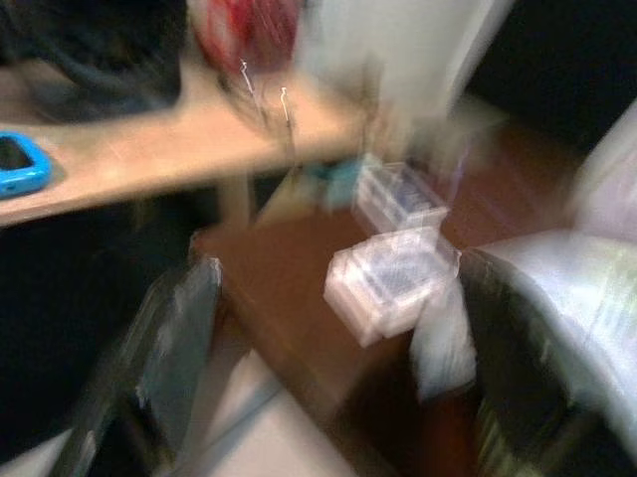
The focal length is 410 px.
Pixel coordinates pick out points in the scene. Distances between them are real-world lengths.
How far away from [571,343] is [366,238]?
347 millimetres

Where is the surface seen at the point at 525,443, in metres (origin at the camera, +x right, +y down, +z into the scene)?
(0.036, 0.037, 0.073)

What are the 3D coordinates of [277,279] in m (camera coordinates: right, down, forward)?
(-0.040, 0.036, 0.346)

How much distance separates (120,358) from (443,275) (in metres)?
0.369

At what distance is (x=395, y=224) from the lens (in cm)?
44.9

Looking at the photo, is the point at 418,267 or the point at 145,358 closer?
the point at 145,358

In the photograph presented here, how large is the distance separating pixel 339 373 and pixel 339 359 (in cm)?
1.1

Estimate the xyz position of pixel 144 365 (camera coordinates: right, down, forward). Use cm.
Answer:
(-3.0, 2.1, 6.7)

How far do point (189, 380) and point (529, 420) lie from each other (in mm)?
65

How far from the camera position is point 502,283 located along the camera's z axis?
88mm

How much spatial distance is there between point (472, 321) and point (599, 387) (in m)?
0.035

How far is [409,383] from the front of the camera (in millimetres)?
304

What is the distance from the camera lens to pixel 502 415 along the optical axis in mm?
80

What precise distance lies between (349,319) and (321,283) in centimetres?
4.2

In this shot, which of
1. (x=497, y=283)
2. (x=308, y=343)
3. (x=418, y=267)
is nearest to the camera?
(x=497, y=283)

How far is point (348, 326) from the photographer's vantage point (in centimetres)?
32.8

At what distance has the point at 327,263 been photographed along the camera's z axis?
37.5 cm

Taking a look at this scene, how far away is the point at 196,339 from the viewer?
3.45 inches

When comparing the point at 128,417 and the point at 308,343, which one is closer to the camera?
the point at 128,417

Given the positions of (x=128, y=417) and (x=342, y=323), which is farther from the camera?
(x=342, y=323)

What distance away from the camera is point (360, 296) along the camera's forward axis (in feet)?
1.163

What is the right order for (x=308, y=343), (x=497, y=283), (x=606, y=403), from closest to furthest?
(x=606, y=403) < (x=497, y=283) < (x=308, y=343)

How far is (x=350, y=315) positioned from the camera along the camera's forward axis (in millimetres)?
336
